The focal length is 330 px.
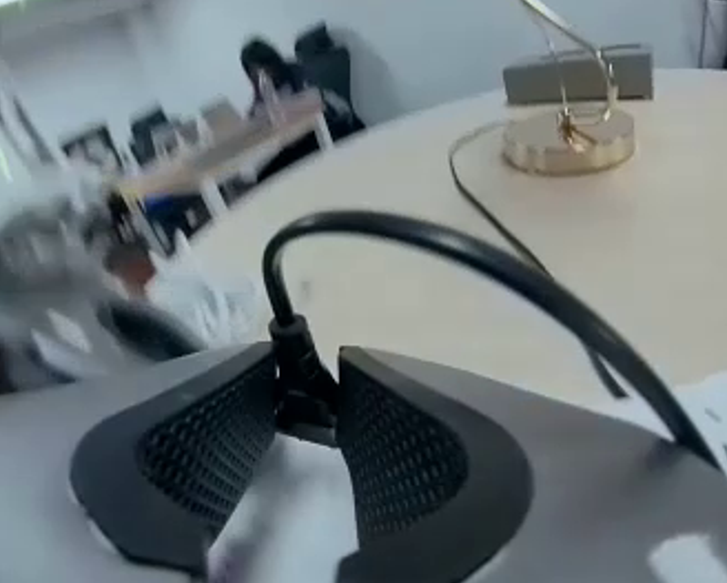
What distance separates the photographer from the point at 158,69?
2.369 metres

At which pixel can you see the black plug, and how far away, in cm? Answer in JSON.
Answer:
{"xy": [295, 377], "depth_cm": 11.3}

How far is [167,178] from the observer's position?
1061mm

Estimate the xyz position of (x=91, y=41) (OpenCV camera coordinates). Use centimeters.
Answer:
(-258.6, -222.8, 192.3)

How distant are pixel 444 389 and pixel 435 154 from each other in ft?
1.352

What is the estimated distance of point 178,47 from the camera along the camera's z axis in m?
2.084

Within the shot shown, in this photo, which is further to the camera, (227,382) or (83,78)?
(83,78)

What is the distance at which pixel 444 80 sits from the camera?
55.71 inches

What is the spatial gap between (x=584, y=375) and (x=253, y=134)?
1204 mm

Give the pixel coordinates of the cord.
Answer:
(495, 267)

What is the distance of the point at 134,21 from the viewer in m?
2.126

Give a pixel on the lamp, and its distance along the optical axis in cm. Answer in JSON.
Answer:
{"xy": [568, 145], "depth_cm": 29.0}

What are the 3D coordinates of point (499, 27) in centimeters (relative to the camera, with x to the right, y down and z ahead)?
(65.6, -110.9, 114.1)

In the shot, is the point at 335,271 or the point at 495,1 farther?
the point at 495,1

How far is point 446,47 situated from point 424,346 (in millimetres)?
1637

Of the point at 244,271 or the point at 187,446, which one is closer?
the point at 187,446

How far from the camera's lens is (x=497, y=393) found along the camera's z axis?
89mm

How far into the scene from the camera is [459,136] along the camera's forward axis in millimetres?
462

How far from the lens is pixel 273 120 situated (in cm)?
115.0

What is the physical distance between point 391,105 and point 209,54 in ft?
5.392
